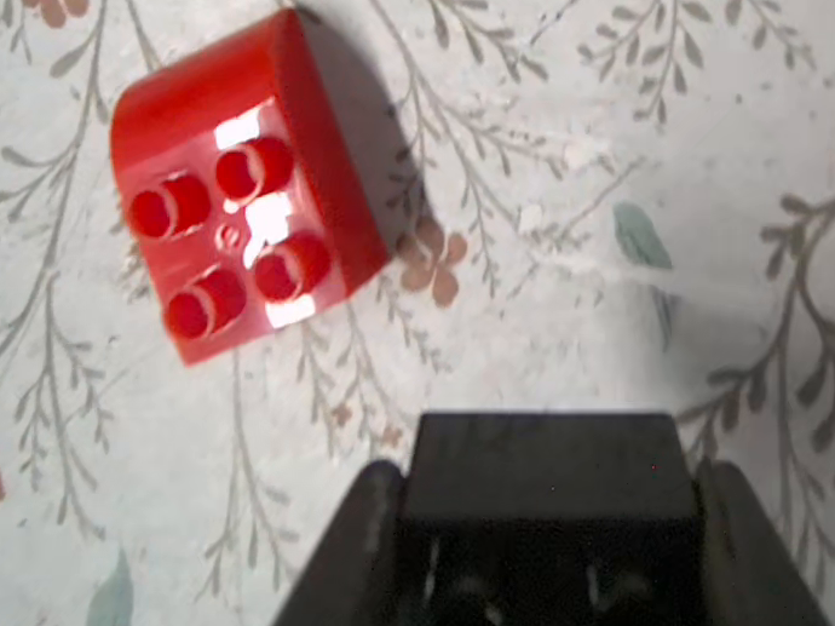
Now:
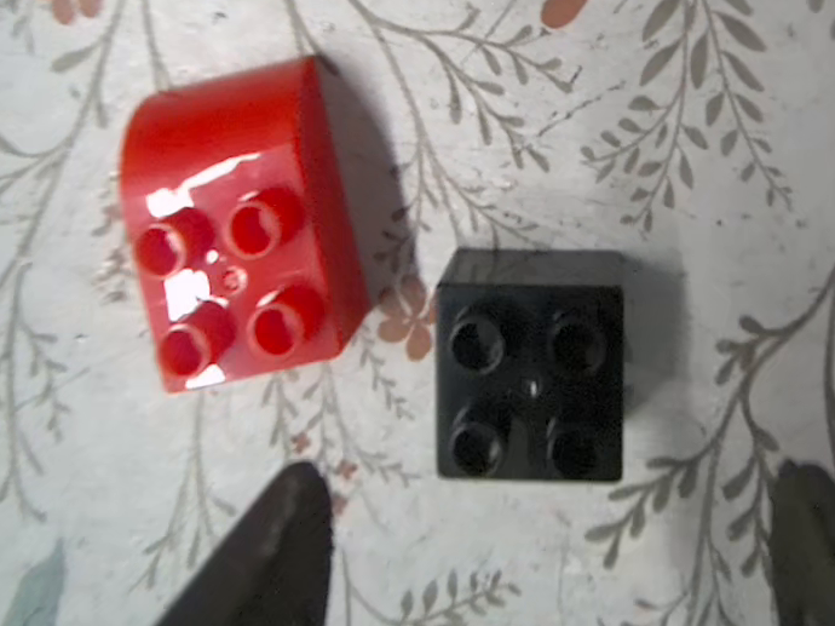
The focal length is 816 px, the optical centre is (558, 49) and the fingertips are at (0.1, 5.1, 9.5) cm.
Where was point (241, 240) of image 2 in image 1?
[229, 191]
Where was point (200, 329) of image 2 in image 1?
[204, 291]
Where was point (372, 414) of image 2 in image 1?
[408, 372]
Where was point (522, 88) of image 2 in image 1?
out of view
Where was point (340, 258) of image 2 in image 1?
[346, 207]
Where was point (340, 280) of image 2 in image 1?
[348, 229]
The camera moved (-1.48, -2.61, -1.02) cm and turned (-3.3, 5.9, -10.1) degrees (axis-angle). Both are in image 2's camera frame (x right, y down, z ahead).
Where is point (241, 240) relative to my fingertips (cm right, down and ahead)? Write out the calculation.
Same point in image 1: (229, 191)
Lens distortion: small
With the camera's turn undone = (229, 191) rotated by (3.3, -5.9, 10.1) degrees = (113, 79)
Parallax in y = 79 - 240 = -161 px
Pixels from centre = 79 - 49 = 30 px
Depth = (focal length * move down - pixels from centre * move ahead) / parallax = (816 * (-2.61) - 30 * (-1.02)) / (-161) = (-2129.76 - (-30.6)) / (-161) = -2099.16 / (-161) = 13.0 cm
Right of the camera ≈ -5.1 cm
Down from the camera ≈ 2.8 cm
Offset = (right, down, depth) - fingertips = (-5.1, 2.8, 13.0) - (0.1, 5.1, 9.5) = (-5.2, -2.3, 3.5) cm
Would closing now pinch that exact spot? no
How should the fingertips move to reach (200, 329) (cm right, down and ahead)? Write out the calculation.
Same point in image 1: (204, 291)
Lens distortion: small
With the camera's turn undone = (204, 291) rotated by (3.3, -5.9, 10.1) degrees = (70, 177)
Parallax in y = 177 - 329 = -152 px
Pixels from centre = 177 - 49 = 128 px
Depth = (focal length * move down - pixels from centre * move ahead) / parallax = (816 * (-2.61) - 128 * (-1.02)) / (-152) = (-2129.76 - (-130.56)) / (-152) = -1999.2 / (-152) = 13.2 cm
Right of the camera ≈ -5.8 cm
Down from the camera ≈ 4.2 cm
Offset = (right, down, depth) - fingertips = (-5.8, 4.2, 13.2) - (0.1, 5.1, 9.5) = (-5.9, -0.9, 3.7) cm
Would closing now pinch that exact spot? no
